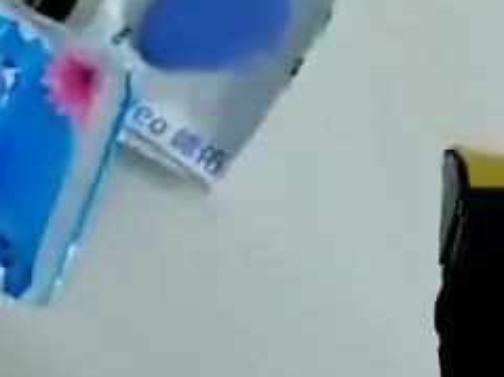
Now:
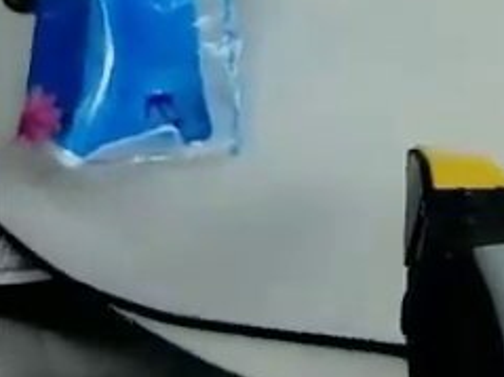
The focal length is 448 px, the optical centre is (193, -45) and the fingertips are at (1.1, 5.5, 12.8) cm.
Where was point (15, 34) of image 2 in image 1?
out of view
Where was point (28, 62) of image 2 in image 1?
out of view
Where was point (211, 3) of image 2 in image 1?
[78, 188]
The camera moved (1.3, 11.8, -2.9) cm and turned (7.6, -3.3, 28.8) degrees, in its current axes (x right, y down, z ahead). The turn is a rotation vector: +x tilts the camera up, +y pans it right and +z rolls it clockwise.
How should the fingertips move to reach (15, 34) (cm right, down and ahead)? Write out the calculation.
Same point in image 1: out of view, so can't triangulate
Depth ≈ 26.7 cm
Right of the camera ≈ -11.4 cm
Down from the camera ≈ 5.1 cm
Offset = (right, down, depth) - fingertips = (-11.4, 5.1, 26.7) - (1.1, 5.5, 12.8) = (-12.5, -0.4, 13.9) cm
If I closed now, would that point be between the fingertips? no
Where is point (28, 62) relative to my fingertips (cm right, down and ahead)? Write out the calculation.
Same point in image 1: out of view, so can't triangulate
Depth ≈ 24.4 cm
Right of the camera ≈ -9.7 cm
Down from the camera ≈ 6.3 cm
Offset = (right, down, depth) - fingertips = (-9.7, 6.3, 24.4) - (1.1, 5.5, 12.8) = (-10.8, 0.8, 11.6) cm
If I closed now, would that point be between the fingertips? no
